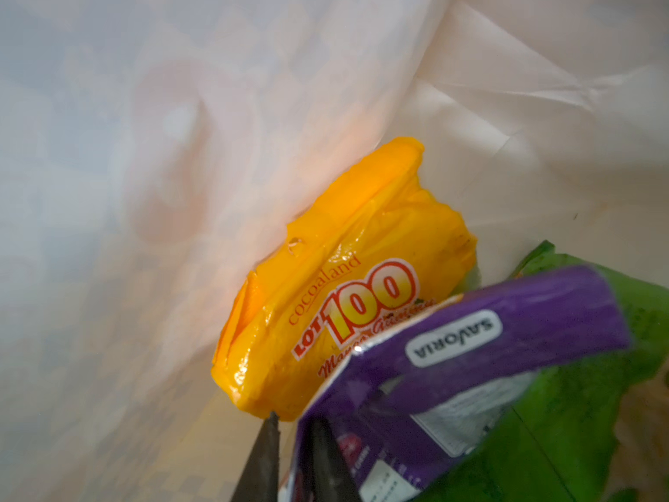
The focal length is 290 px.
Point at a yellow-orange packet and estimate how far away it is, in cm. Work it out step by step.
Position in the image: (375, 254)
Endpoints: (215, 379), (437, 202)
Span in the image = sqrt((437 - 215)^2 + (379 - 202)^2) = 284 px
Real span ≈ 12.2 cm
Depth = focal length * real span / span in the image = 290 * 12.2 / 284 = 12.5 cm
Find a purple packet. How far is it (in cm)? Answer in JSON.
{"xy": [407, 442], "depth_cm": 9.2}
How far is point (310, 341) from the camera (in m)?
0.13
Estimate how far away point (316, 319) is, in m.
0.13
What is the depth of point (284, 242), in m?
0.13
